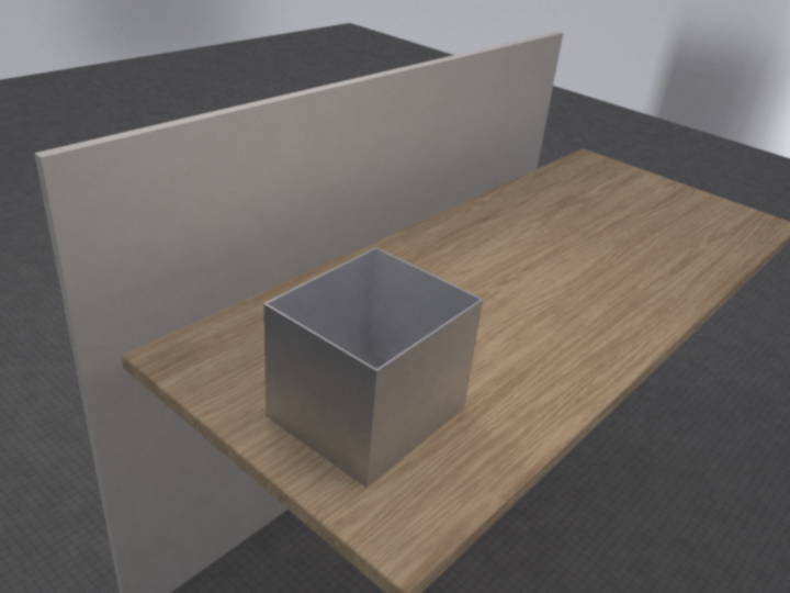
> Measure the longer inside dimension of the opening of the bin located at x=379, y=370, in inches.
8.9
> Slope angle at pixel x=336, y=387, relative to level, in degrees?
90
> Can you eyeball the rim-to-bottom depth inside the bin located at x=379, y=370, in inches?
7.9
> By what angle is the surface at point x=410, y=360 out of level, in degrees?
90
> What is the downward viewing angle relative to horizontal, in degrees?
33
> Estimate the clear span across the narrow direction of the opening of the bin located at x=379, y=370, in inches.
7.8
